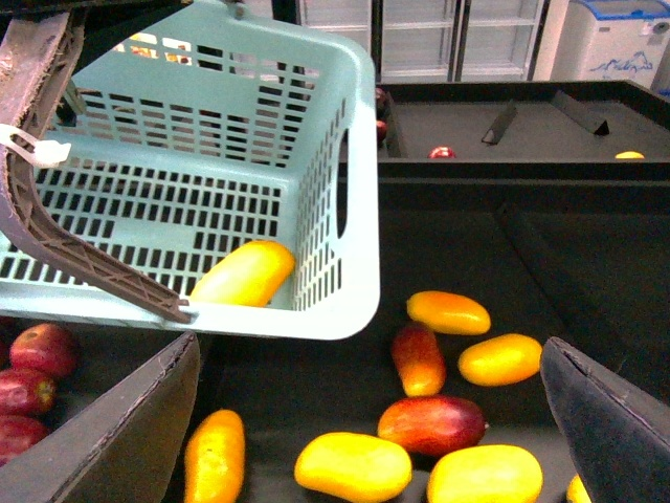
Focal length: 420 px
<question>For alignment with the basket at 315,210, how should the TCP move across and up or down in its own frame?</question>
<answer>Left 1.2 inches; down 4.1 inches</answer>
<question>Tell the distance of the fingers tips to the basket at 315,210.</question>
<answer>Approx. 13.4 inches</answer>
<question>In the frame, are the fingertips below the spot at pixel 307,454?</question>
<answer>No</answer>
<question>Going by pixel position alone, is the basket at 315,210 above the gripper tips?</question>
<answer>Yes</answer>
